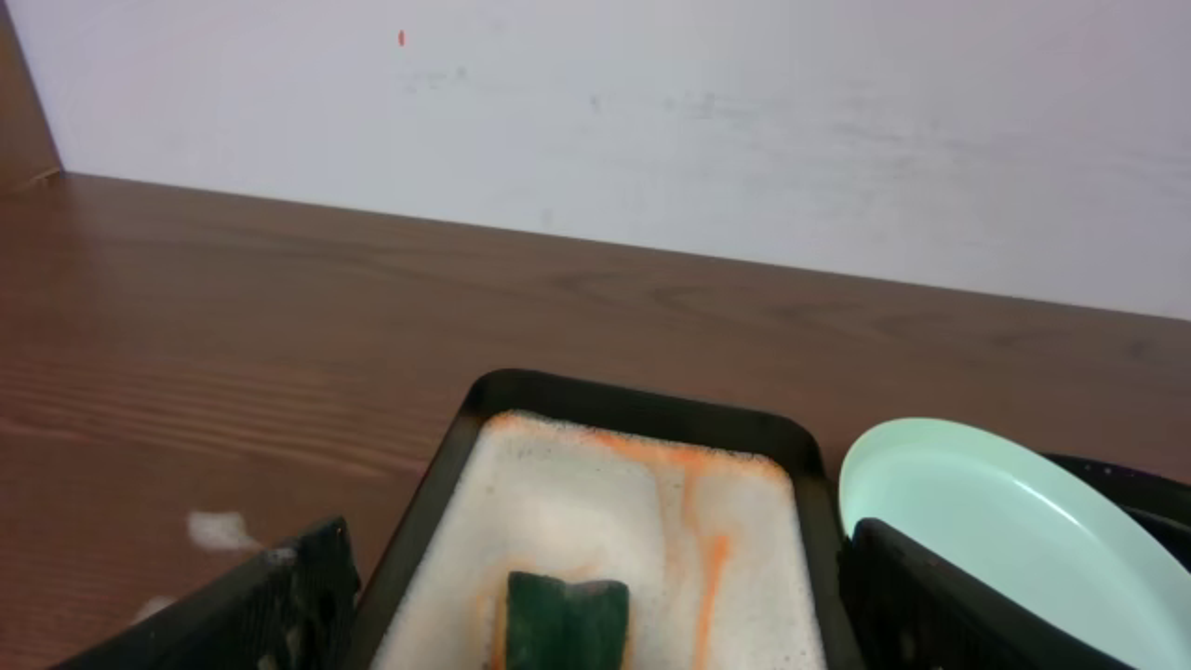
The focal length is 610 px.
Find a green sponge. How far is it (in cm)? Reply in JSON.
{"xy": [568, 616], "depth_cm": 22.4}
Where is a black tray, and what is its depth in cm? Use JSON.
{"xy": [635, 412], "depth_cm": 35.0}
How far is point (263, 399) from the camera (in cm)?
35.3
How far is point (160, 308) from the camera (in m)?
0.42
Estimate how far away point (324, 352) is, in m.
0.40
